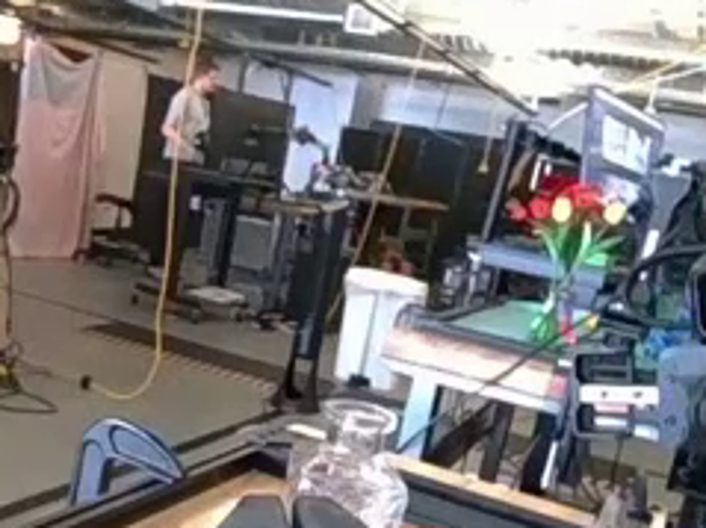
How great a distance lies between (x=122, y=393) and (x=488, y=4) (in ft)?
9.400

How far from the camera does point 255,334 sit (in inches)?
223.76

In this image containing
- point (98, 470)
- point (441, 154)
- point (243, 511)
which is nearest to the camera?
point (243, 511)

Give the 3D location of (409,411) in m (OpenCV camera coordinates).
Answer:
(0.106, 0.295, 1.925)

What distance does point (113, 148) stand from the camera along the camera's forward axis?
18.822 ft

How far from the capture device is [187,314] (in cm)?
585.2

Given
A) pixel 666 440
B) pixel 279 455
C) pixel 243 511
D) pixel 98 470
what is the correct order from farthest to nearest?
pixel 279 455 → pixel 98 470 → pixel 666 440 → pixel 243 511

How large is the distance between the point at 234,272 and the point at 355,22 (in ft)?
5.162

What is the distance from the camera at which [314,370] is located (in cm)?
480.6

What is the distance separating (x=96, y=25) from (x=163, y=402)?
245.0 centimetres

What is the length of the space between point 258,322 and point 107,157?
4.424 feet

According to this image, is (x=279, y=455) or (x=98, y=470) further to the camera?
(x=279, y=455)

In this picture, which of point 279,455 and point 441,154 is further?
point 441,154

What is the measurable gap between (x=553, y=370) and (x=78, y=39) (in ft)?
14.718

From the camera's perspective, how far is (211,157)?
5.616 meters

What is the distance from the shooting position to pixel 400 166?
545.3cm

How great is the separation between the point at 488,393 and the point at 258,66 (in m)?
4.131

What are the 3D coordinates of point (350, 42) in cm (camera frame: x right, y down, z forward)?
(-4.3, -120.8, 551.6)

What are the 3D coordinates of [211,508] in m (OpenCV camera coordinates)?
(-0.108, 0.186, 0.709)

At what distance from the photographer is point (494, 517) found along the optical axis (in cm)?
77.7

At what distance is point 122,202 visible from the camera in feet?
18.770

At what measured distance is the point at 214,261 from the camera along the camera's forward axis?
5.766 meters

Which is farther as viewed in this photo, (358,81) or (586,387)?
(358,81)
